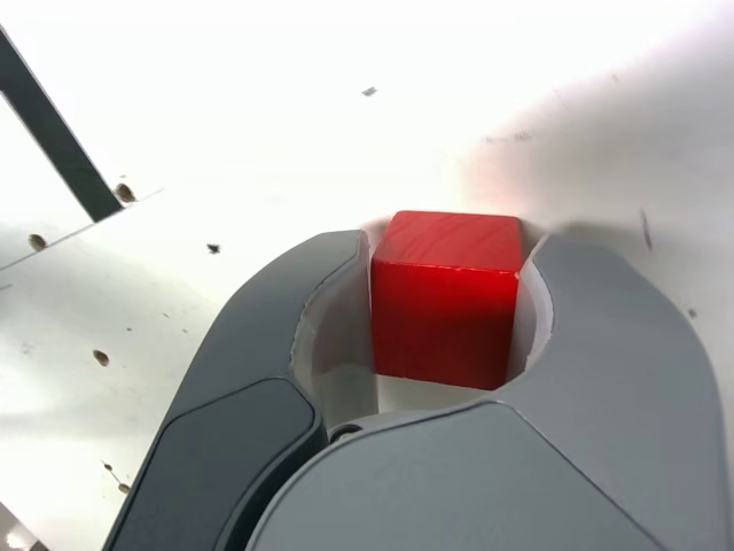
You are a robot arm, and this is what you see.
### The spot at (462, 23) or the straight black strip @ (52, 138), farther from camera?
The straight black strip @ (52, 138).

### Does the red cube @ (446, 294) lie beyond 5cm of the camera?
Yep.

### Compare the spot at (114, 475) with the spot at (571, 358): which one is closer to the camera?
The spot at (571, 358).

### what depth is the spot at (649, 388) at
6.6cm.

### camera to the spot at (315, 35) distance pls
13.5cm.

